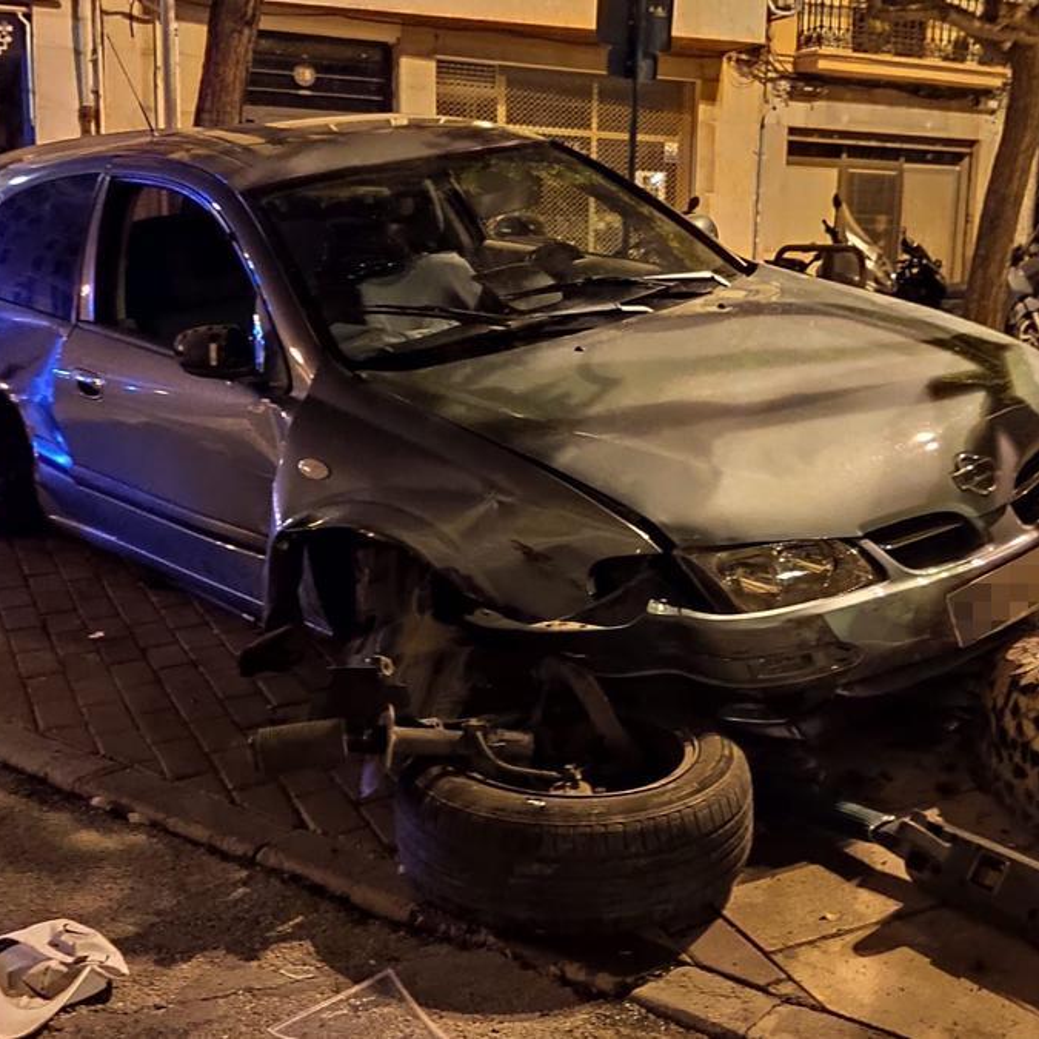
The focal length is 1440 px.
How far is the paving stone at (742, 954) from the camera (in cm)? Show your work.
Opposite edges: (704, 930), (776, 989)
Physical span ≈ 20.2 cm
Apparent span = √((776 − 704)² + (989 − 930)²) = 93 px
Depth = focal length × physical span / apparent span = 1440 × 20.2 / 93 = 312.8 cm
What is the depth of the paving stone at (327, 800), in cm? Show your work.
Opposite edges: (279, 781), (364, 830)
Physical span ≈ 26.5 cm
Apparent span = √((364 − 279)² + (830 − 781)²) = 98 px
Depth = focal length × physical span / apparent span = 1440 × 26.5 / 98 = 389.4 cm
